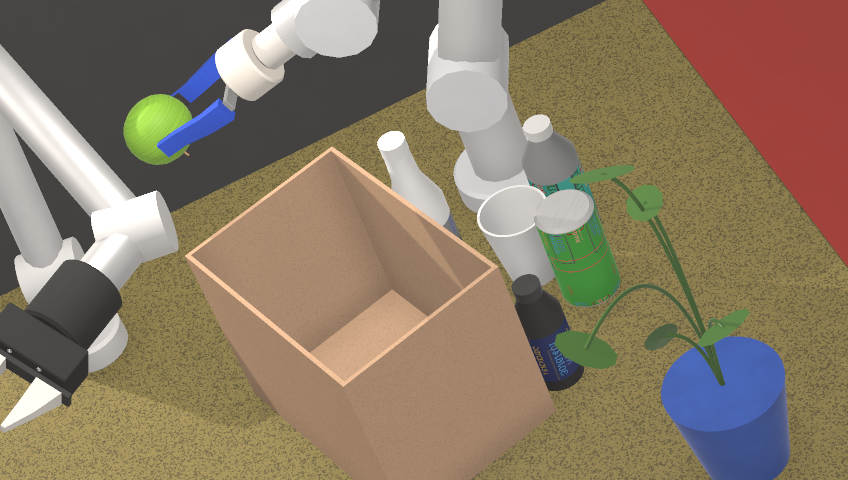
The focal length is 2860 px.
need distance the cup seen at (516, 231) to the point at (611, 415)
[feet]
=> 1
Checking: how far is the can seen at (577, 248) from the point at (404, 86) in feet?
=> 2
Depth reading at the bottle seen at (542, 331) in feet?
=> 10
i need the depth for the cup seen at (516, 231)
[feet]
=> 10
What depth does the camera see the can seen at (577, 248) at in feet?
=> 10
